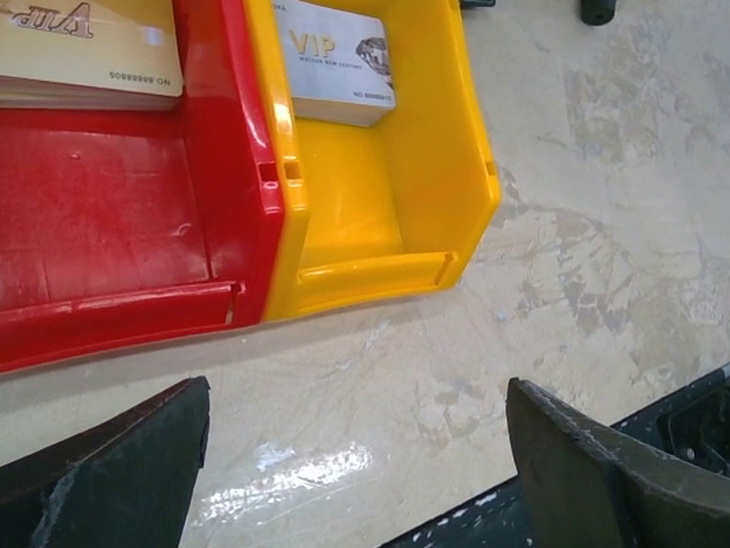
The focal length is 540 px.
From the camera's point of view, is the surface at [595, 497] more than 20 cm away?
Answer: no
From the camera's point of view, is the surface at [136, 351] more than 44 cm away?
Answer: no
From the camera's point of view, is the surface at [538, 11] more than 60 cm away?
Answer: no
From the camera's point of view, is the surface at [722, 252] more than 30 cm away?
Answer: yes
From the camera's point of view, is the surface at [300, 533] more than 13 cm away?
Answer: yes
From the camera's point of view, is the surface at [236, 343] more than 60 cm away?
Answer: no
